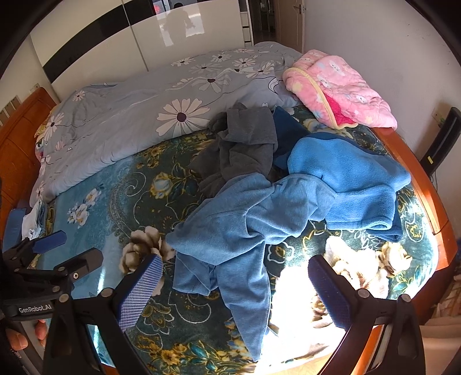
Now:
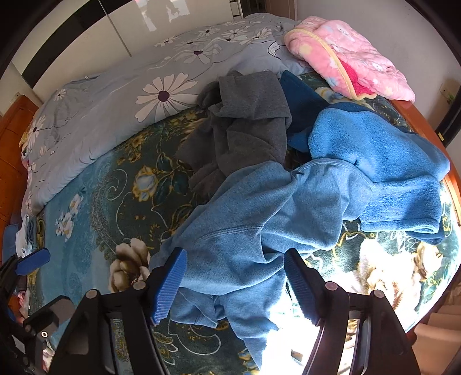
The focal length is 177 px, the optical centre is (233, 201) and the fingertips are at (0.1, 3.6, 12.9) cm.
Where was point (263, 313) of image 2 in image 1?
[247, 285]
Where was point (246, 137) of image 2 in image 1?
[243, 156]
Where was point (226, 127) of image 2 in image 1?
[229, 148]
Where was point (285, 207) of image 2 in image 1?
[264, 202]
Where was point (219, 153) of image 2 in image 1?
[223, 166]
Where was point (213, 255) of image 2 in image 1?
[214, 228]
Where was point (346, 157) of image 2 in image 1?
[313, 173]
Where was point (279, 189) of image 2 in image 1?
[260, 190]
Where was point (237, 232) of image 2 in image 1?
[231, 214]
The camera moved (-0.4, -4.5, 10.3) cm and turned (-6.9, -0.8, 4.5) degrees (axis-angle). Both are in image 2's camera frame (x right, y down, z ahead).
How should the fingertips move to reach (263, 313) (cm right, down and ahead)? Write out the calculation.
Match in image 1: (247, 285)
Lens distortion: too large to triangulate
Estimated depth ≈ 20.9 cm
Right of the camera ≈ 4.2 cm
Down from the camera ≈ 15.7 cm
Offset = (right, down, depth) - fingertips = (4.2, 15.7, 20.9) - (0.1, 3.6, 12.9) = (4.1, 12.1, 8.0) cm
Would the fingertips close on that exact spot? no
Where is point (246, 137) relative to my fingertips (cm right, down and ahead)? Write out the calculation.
Match in image 1: (243, 156)
Lens distortion: small
Without the rotation = (243, 156) rotated by (6.9, 0.8, -4.5) degrees = (241, 132)
Shift in x = 241 - 246 = -5 px, too small to triangulate
Estimated depth ≈ 24.1 cm
Right of the camera ≈ 1.9 cm
Down from the camera ≈ -9.3 cm
Offset = (right, down, depth) - fingertips = (1.9, -9.3, 24.1) - (0.1, 3.6, 12.9) = (1.8, -12.9, 11.2) cm
Would the fingertips close on that exact spot? no
